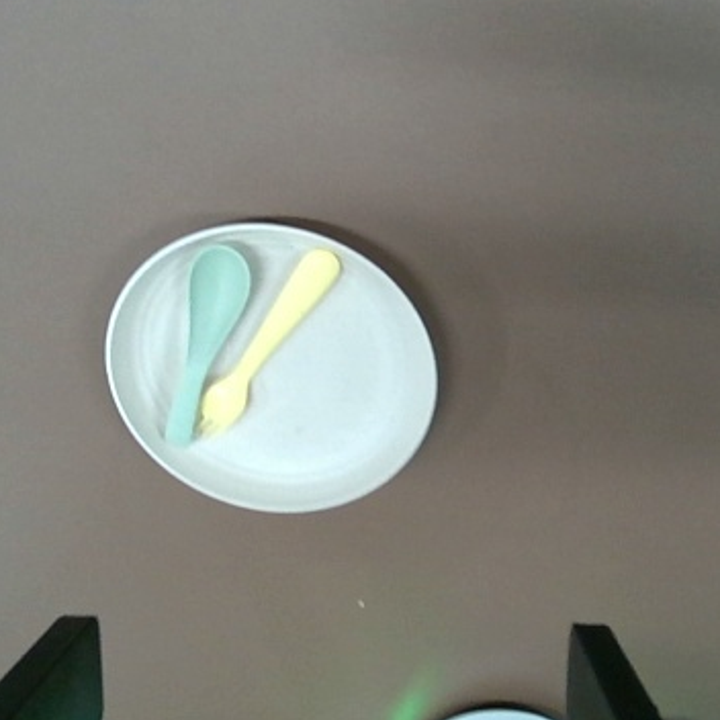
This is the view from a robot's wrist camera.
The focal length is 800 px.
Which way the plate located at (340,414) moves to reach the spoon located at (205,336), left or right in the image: left.
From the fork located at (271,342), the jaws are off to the right as seen in the photo.
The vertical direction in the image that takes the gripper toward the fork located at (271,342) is up.
